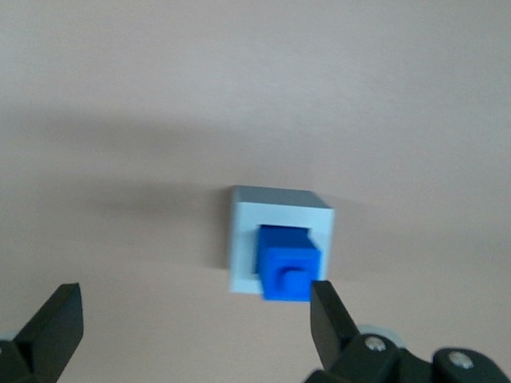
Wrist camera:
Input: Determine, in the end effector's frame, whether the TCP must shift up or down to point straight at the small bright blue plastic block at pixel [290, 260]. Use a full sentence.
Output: In the gripper's frame, the vertical direction toward the small bright blue plastic block at pixel [290, 260] is down.
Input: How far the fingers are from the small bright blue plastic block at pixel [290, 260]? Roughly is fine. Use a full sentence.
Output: Measured from the fingertips, the small bright blue plastic block at pixel [290, 260] is 0.17m away.
